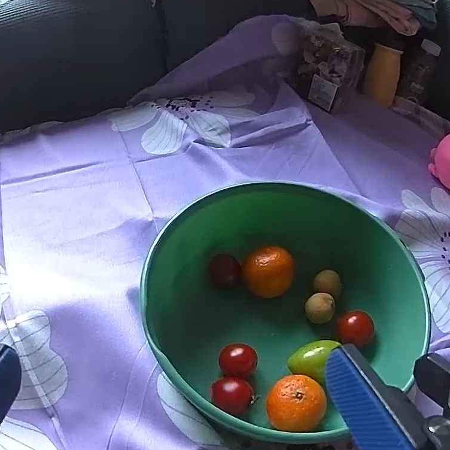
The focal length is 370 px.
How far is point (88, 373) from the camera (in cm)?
24.9
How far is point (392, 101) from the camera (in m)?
0.58
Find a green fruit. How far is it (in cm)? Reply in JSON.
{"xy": [307, 361], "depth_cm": 24.2}
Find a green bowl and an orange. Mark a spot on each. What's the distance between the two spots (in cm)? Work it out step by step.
Green bowl: at (191, 318), depth ≈ 29.3 cm
Orange: at (267, 269), depth ≈ 28.3 cm
Gap in the image plane ≈ 7.2 cm
Depth gap = 29.3 − 28.3 = 1.0 cm
Straight-line distance = √(gap in the image plane² + depth gap²) = √(7.2² + 1.0²) = 7.3 cm
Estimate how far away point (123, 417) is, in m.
0.23
